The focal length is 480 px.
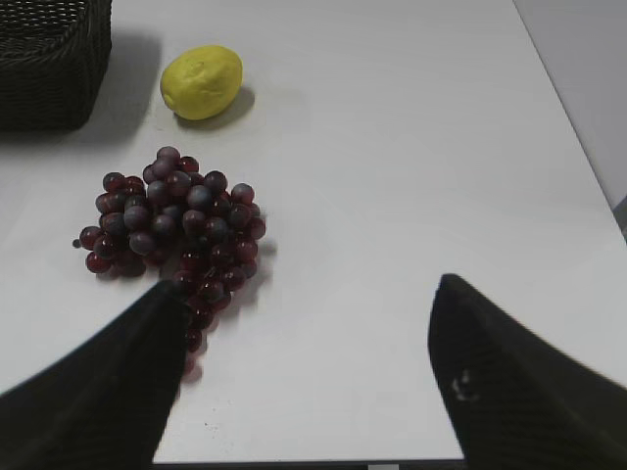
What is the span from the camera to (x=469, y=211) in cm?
41.5

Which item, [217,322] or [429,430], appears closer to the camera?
[429,430]

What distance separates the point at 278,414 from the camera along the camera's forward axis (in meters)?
0.32

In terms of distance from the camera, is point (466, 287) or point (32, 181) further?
point (32, 181)

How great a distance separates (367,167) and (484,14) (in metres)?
0.30

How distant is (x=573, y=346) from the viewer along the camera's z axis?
0.34 meters

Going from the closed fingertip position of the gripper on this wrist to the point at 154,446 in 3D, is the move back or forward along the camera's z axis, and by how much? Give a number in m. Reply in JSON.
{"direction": "back", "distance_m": 0.021}

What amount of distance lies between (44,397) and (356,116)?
0.44 metres

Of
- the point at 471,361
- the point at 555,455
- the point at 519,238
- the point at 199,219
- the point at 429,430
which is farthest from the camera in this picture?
the point at 519,238

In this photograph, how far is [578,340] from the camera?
1.138ft

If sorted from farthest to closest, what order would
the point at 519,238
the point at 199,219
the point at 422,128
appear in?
the point at 422,128 > the point at 519,238 > the point at 199,219

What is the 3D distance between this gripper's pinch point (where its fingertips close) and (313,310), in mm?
242

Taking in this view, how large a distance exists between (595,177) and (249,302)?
1.075 feet

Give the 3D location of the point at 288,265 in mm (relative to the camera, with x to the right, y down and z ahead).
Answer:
(-22, 39, 382)

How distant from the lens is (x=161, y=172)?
0.37 m

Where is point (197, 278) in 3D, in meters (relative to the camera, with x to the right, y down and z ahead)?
(-0.085, 0.044, 0.345)

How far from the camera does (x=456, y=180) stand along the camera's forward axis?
43.5 centimetres

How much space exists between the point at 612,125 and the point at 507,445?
49.4 cm

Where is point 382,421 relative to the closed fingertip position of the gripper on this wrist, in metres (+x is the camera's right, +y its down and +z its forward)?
(0.045, 0.107, 0.192)

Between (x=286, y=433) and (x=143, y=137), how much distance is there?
30.2 cm

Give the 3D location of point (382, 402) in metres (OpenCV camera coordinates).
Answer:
(0.044, 0.123, 0.320)

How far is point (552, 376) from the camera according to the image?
76 millimetres

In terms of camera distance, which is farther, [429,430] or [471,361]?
[429,430]

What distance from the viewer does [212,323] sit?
1.157 feet

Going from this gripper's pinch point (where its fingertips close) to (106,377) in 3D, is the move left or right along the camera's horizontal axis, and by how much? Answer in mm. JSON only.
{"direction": "left", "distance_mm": 33}

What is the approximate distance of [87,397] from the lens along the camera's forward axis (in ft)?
0.24

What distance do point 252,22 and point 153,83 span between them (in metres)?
0.15
